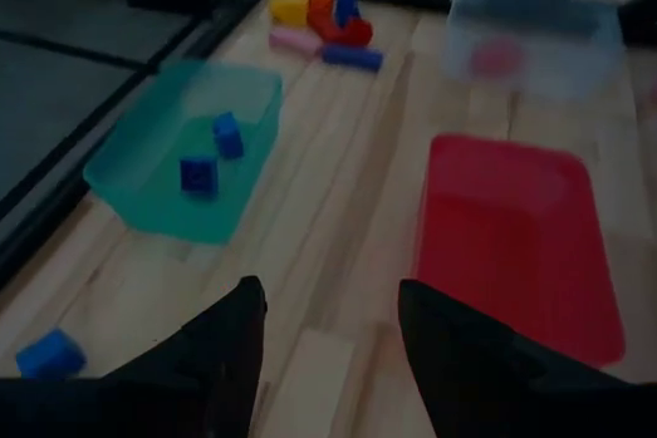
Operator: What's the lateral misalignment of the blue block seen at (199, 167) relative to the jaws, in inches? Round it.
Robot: 4 in to the left.
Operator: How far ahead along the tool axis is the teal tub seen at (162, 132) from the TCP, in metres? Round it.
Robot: Approx. 0.35 m.
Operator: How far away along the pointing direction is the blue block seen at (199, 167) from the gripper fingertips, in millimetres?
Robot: Approx. 279 mm.
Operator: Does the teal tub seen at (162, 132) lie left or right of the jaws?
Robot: Left.
